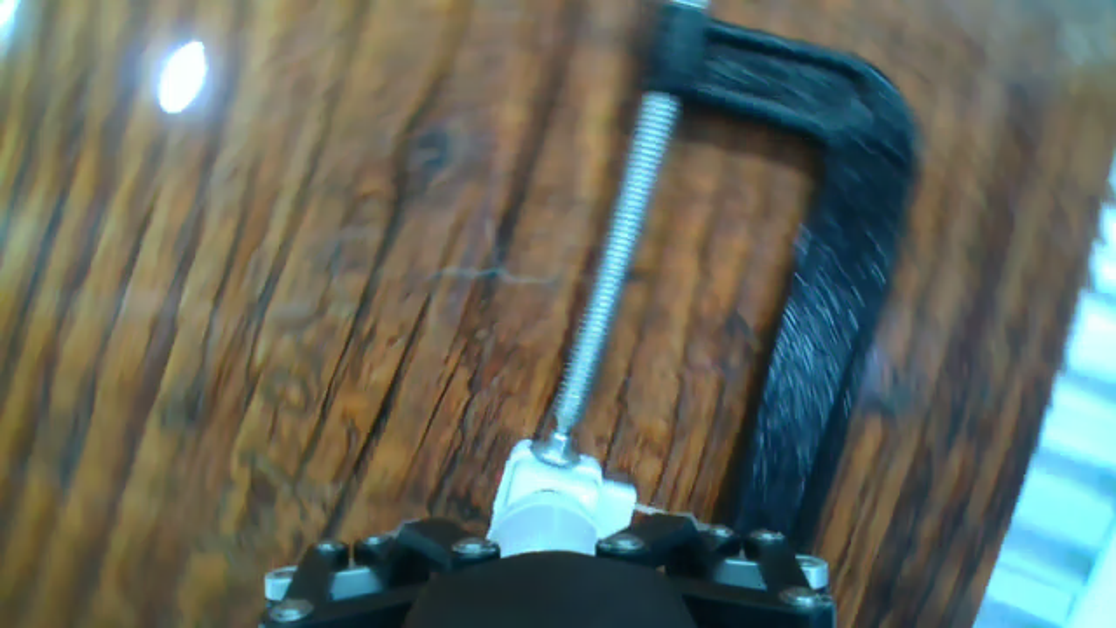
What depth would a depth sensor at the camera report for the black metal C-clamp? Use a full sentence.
From the viewpoint of this photo, the black metal C-clamp is 35.7cm away.
